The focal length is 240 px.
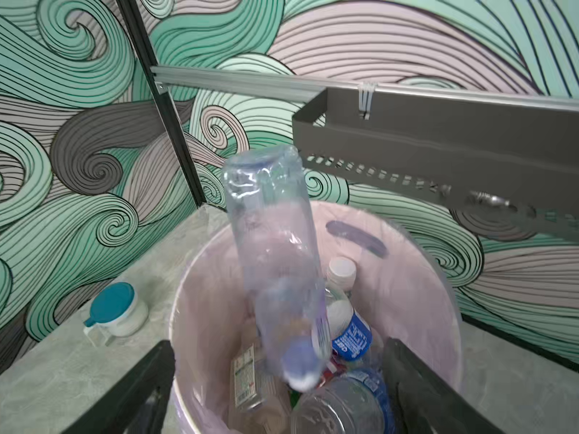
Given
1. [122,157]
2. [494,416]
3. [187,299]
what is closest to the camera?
[187,299]

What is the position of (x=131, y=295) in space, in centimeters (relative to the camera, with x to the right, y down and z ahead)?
(-33.4, 15.5, 50.1)

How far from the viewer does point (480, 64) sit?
0.307 m

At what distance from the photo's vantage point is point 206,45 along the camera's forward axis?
19.44 inches

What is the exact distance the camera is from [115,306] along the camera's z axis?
1.596 ft

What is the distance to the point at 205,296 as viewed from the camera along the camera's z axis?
11.38 inches

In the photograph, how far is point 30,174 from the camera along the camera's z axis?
1.544ft

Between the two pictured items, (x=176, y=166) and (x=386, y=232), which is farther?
(x=176, y=166)

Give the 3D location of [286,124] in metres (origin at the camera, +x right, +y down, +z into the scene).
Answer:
(-0.007, -0.182, 0.512)

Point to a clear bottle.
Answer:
(273,262)

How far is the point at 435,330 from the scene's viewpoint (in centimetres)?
23.3

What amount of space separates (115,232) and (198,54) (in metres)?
0.483

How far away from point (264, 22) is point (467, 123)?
0.342 m

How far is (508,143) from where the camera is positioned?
1.000 feet

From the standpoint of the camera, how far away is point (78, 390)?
1.493ft

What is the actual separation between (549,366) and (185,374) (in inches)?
23.71

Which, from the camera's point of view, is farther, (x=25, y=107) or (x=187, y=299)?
(x=25, y=107)

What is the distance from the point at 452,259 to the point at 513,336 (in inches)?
7.47
